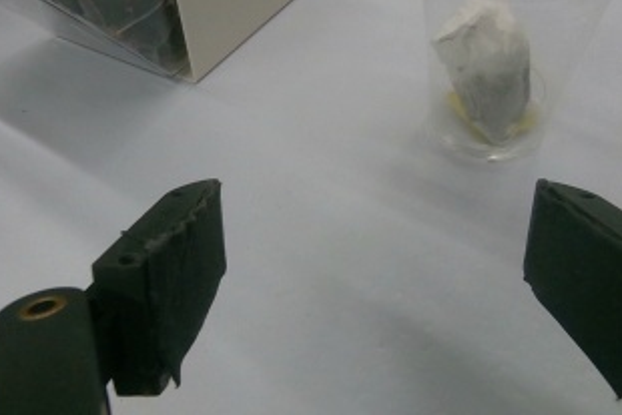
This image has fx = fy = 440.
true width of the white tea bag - 29 millimetres
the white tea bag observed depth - 149 millimetres
